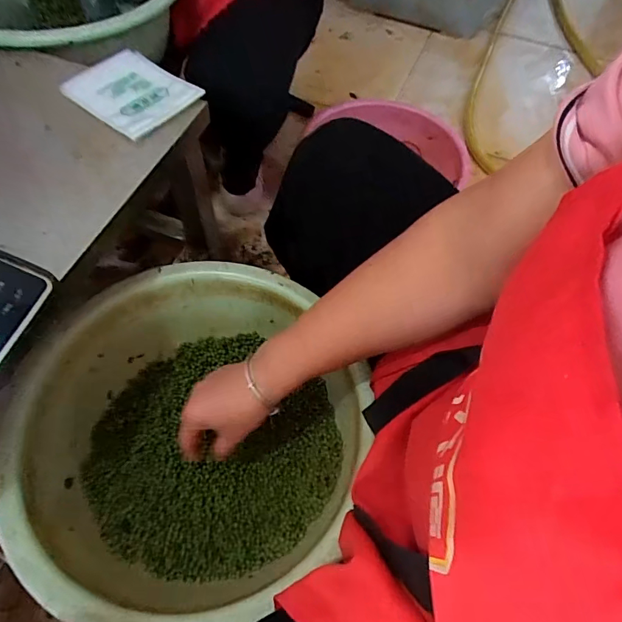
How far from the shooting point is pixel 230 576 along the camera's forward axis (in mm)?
483

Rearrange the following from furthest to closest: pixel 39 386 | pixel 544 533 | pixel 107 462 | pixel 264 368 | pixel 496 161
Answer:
pixel 496 161 → pixel 107 462 → pixel 39 386 → pixel 264 368 → pixel 544 533

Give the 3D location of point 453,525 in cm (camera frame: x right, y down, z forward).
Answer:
(6.5, 9.8, 20.8)

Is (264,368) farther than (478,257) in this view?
Yes

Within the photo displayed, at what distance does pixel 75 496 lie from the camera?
0.515 m

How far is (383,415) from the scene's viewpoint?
43.0 cm

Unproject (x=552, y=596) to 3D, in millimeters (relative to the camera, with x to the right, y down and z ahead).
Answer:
(82, 96, 153)

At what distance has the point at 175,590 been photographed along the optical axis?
472mm

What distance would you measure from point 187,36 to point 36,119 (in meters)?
0.415

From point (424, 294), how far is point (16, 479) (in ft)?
1.389

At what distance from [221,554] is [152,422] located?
0.178 meters

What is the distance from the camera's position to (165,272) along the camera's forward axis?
21.99 inches

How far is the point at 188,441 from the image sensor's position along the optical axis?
0.445 metres

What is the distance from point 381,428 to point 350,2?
1.559 metres

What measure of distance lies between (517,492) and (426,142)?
1.006m

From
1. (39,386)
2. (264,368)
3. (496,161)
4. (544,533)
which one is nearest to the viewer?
(544,533)

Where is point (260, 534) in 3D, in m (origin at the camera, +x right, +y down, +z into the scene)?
(-0.056, 0.247, 0.501)

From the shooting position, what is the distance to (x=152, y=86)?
553 mm

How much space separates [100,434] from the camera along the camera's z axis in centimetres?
56.2

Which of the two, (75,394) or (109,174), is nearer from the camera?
(109,174)

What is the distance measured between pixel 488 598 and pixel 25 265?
408 mm

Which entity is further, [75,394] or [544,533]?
[75,394]

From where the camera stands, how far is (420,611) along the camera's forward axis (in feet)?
0.902
